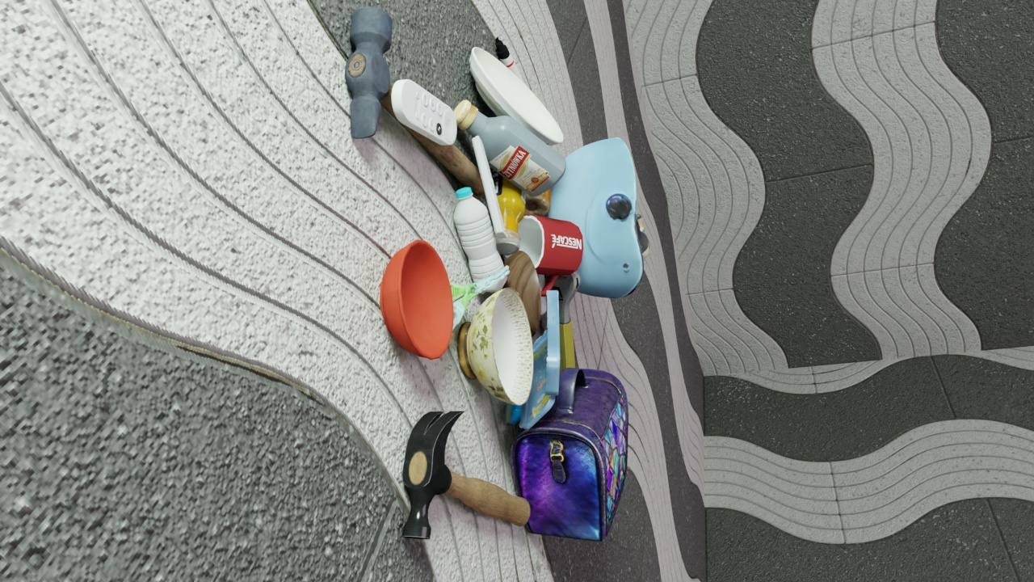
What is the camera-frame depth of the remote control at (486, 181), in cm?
93.0
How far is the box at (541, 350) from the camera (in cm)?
101.3
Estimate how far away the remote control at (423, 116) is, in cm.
78.7
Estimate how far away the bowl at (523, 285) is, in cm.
99.7
